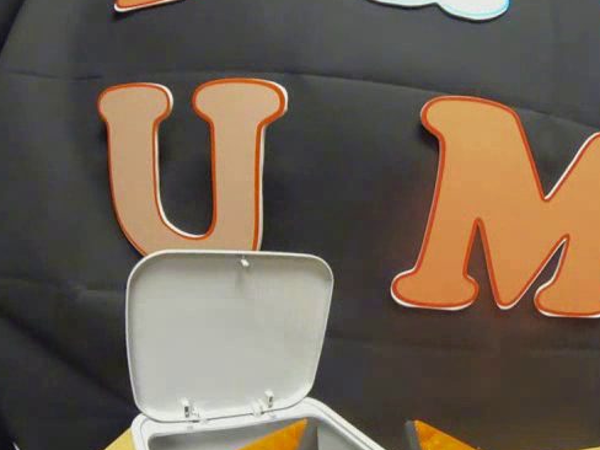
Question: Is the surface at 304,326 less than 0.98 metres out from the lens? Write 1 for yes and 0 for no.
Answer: 1

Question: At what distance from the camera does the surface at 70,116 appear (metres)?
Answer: Looks like 0.615 metres.

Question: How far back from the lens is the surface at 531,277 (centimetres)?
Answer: That's 51.0 centimetres.

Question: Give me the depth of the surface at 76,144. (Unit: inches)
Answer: 24.4 inches from the camera.

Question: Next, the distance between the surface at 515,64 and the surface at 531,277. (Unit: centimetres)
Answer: 37.7 centimetres or so.

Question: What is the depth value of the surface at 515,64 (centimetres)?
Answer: Estimated at 49.1 centimetres.

